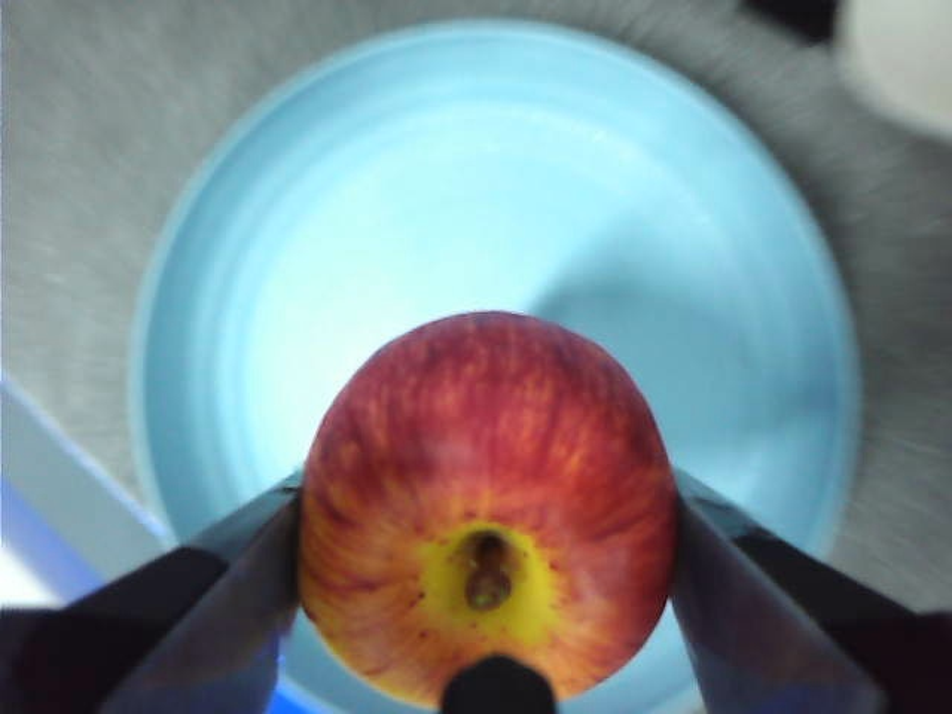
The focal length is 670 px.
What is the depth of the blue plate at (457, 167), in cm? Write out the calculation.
Actual size ≈ 19.7 cm
Edge pixels: (150, 274), (841, 291)
Apparent size = √((841 - 150)² + (291 - 274)²) = 691 px
Distance = focal length × actual size / apparent size = 670 × 19.7 / 691 = 19.1 cm
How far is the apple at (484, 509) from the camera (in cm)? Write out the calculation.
Actual size ≈ 5.5 cm
Edge pixels: (302, 509), (676, 509)
Apparent size = 676 - 302 = 374 px
Distance = focal length × actual size / apparent size = 670 × 5.5 / 374 = 9.9 cm
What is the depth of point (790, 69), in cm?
19.6
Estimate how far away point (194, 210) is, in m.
0.208
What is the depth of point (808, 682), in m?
0.071
